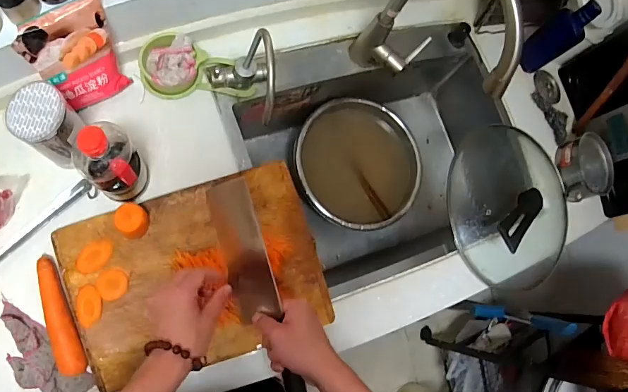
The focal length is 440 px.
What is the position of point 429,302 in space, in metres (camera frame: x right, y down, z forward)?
(0.213, 0.184, 0.746)

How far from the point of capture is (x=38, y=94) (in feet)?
1.57

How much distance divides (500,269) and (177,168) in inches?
23.96

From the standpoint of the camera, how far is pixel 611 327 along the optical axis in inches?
28.63

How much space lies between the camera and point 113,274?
1.926 feet

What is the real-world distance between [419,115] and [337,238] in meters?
0.41

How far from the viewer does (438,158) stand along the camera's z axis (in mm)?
1035

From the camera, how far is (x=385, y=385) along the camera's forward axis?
1.51 meters

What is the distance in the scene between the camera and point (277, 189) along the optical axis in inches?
26.92

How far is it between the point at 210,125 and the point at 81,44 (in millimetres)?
251

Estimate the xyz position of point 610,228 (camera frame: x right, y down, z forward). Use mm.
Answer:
(924, 69, 1095)

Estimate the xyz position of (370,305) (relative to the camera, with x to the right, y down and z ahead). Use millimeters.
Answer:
(102, 182, 723)

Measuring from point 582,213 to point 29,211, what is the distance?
1.11 m

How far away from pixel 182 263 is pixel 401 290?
378mm

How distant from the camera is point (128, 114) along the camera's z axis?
0.68 meters

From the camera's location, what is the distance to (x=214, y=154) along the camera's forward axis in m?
0.69

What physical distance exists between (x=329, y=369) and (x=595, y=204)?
31.46 inches

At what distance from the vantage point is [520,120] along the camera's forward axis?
0.88m
